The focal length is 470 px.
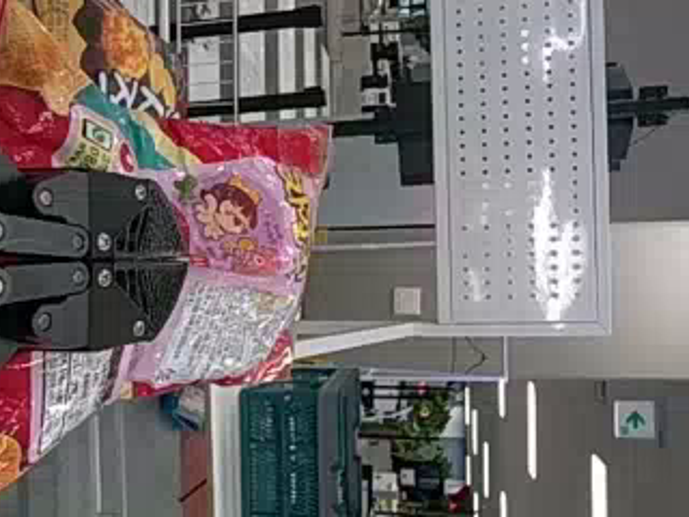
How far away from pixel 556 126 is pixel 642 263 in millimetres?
1812

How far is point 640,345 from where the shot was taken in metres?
2.002

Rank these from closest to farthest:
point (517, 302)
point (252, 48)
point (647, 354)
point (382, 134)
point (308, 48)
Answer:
1. point (517, 302)
2. point (382, 134)
3. point (647, 354)
4. point (252, 48)
5. point (308, 48)

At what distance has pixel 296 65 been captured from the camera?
4.627 meters

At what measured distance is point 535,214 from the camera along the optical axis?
0.533 meters

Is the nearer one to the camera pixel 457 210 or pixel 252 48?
pixel 457 210

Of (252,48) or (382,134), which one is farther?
(252,48)

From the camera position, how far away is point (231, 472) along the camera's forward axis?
108.8cm

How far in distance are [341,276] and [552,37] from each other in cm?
176.1

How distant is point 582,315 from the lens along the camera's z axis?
1.729ft

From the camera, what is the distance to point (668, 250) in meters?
1.987

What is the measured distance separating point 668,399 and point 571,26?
125.64 inches

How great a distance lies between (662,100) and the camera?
1.307 metres

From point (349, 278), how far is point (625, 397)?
2067 millimetres

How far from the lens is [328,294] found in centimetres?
225.8

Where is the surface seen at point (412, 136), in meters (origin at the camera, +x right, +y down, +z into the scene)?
(0.211, -0.379, 1.457)

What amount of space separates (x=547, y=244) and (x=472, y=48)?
0.246 metres

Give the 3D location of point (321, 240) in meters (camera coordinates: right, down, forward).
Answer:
(-0.110, -0.088, 2.251)

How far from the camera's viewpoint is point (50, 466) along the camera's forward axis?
5.160 ft

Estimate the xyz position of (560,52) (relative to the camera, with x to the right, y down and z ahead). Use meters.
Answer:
(0.251, -0.239, 0.538)

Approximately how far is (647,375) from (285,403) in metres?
1.691

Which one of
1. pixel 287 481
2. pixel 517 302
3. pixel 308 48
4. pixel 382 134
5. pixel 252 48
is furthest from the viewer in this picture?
pixel 308 48

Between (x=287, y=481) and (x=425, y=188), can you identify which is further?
(x=425, y=188)
